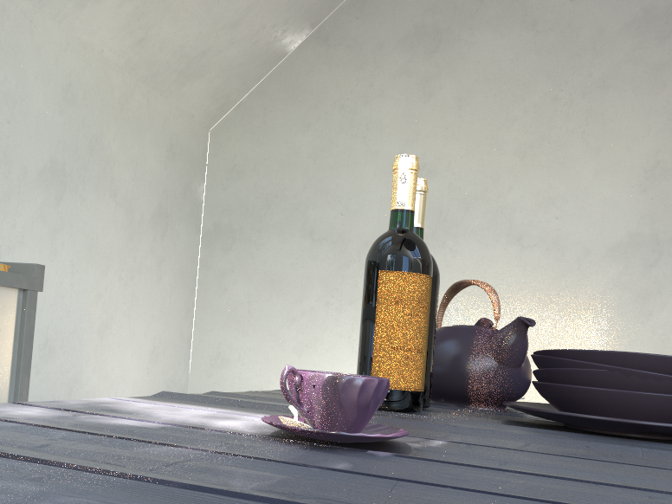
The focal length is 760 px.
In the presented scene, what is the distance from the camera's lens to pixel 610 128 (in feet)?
15.2

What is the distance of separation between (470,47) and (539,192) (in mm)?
1015

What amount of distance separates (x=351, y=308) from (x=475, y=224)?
3.03ft

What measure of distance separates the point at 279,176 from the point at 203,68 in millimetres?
861

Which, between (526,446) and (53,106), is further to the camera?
(53,106)

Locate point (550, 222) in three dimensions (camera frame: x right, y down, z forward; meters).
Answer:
(1.25, -0.17, 4.64)

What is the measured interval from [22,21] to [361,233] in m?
2.38

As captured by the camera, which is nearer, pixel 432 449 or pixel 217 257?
pixel 432 449

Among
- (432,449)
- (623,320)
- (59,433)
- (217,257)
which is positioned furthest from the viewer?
(217,257)

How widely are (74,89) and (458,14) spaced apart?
2.48 metres

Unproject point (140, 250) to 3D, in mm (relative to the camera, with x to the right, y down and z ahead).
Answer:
(-1172, -11, 4478)

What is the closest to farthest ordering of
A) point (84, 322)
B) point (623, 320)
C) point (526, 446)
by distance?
1. point (526, 446)
2. point (84, 322)
3. point (623, 320)

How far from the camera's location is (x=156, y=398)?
0.85m

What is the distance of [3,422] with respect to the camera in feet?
1.64

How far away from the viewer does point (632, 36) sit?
185 inches

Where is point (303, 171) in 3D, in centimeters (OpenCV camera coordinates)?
(-22, -53, 512)

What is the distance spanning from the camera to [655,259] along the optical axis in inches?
176

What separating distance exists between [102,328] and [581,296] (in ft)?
8.99

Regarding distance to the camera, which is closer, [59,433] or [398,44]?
[59,433]

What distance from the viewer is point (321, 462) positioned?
0.48m

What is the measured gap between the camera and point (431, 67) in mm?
4990

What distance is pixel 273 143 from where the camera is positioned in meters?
5.21

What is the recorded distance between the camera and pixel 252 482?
1.24 ft
